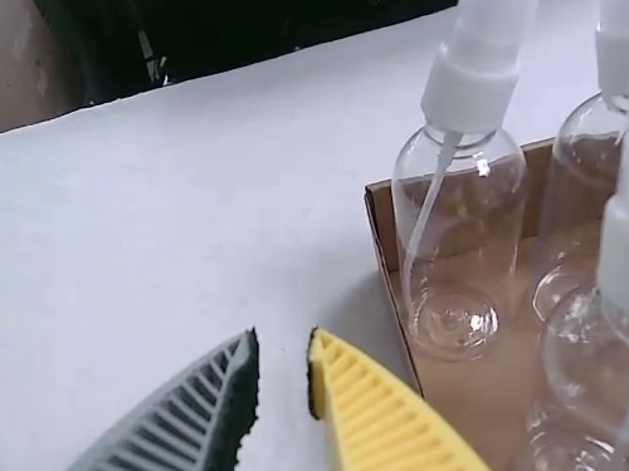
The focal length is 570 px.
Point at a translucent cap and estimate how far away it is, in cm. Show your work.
Location: (476, 68)
Edges: (455, 27), (520, 49)
Span in pixels = sqrt((520 - 455)**2 + (49 - 27)**2) = 69 px
Physical span ~ 1.6 cm
Depth = focal length * physical span / span in pixels = 570 * 1.6 / 69 = 13.2 cm
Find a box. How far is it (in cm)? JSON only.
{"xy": [483, 395], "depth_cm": 21.8}
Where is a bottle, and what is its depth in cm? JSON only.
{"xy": [462, 156], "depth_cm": 15.3}
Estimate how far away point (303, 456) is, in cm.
21.3
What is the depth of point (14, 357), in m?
0.275
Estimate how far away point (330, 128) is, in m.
0.341
